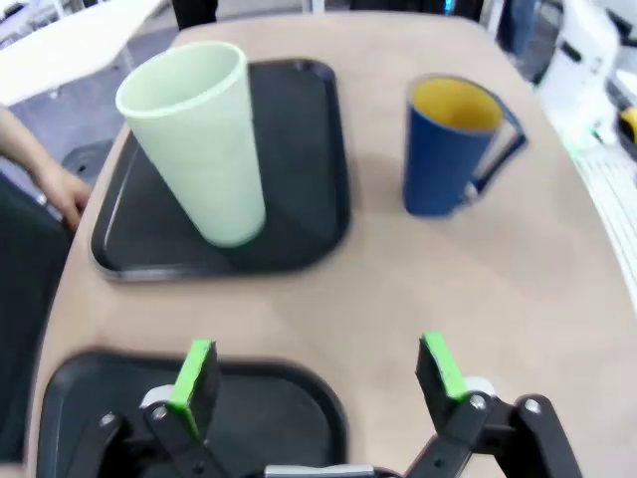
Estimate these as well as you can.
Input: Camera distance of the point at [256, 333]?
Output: Maybe 28.1 centimeters.
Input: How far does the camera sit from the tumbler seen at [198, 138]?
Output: About 20.5 centimeters.
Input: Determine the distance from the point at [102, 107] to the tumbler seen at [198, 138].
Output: Estimated: 253.8 centimeters.
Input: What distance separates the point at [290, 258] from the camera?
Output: 31.2 centimeters, roughly.
